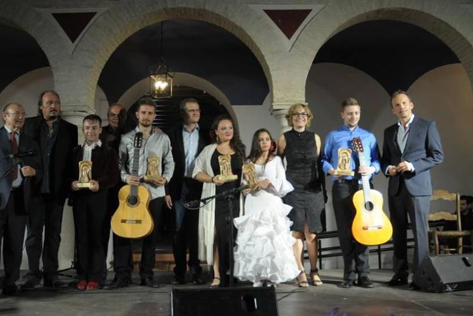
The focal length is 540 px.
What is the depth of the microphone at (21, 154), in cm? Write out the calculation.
Edge pixels: (4, 157), (34, 152)
True size across the view ≈ 22.8 cm
Size in pixels = √((34 − 4)² + (157 − 152)²) = 30 px
Distance = focal length × true size / size in pixels = 540 × 22.8 / 30 = 410.4 cm
